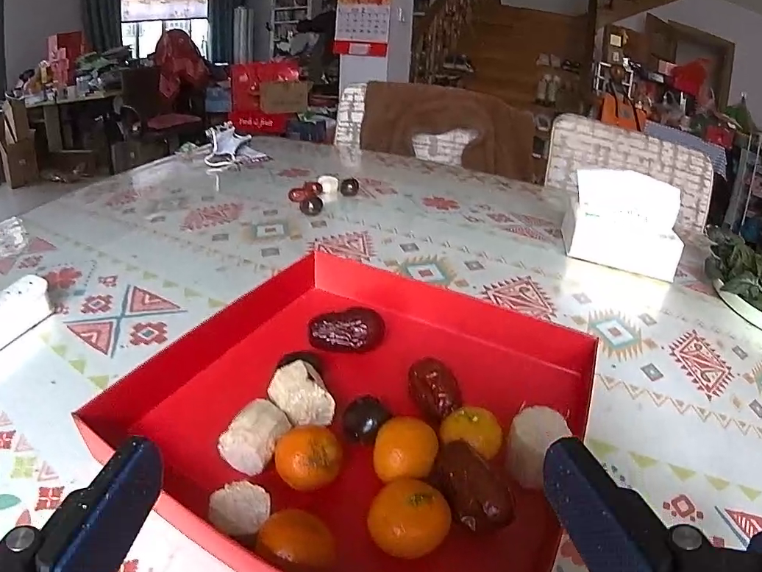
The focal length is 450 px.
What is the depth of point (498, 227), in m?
0.540
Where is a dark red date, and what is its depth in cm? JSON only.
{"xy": [354, 330], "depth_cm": 29.7}
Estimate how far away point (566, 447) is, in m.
0.097
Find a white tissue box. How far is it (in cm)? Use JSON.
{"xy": [607, 241], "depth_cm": 44.4}
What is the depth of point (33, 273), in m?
0.400
